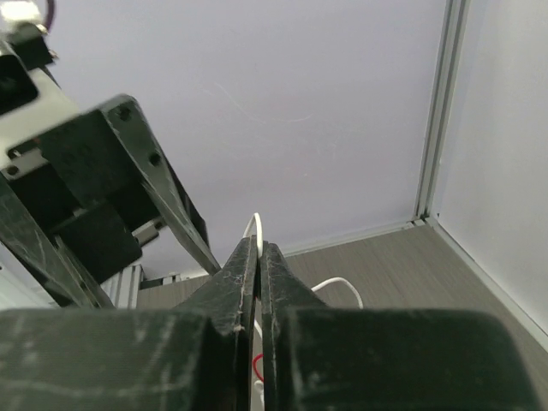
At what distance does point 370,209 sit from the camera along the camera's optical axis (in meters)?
0.939

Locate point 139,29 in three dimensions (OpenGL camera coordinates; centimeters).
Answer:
(-22.4, 29.2, -60.6)

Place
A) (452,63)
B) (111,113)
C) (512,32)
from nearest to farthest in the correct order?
(111,113)
(512,32)
(452,63)

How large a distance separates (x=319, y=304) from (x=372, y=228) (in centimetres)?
89.9

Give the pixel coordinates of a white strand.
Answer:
(256, 228)

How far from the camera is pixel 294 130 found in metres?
0.773

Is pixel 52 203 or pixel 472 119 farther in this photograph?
pixel 472 119

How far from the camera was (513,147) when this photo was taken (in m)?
0.647

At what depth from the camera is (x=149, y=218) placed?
0.838ft

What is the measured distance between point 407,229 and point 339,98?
36.6cm

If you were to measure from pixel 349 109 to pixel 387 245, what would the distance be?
1.062 feet

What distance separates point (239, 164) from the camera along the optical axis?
2.588 feet

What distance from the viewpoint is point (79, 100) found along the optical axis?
64.6cm

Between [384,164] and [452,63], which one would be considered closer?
[452,63]

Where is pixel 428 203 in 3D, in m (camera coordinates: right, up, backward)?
(0.389, 0.005, -0.939)

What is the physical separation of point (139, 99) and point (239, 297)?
2.183 ft

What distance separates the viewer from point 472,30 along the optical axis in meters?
0.684

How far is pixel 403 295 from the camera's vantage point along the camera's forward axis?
2.432ft
